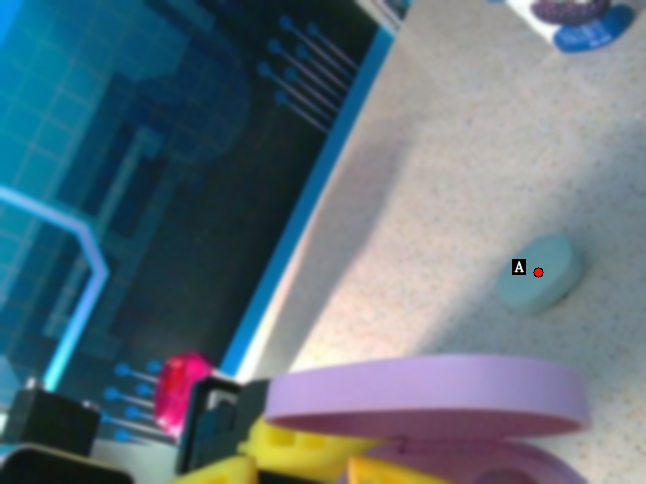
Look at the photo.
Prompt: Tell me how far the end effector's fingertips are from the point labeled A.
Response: 30.1cm.

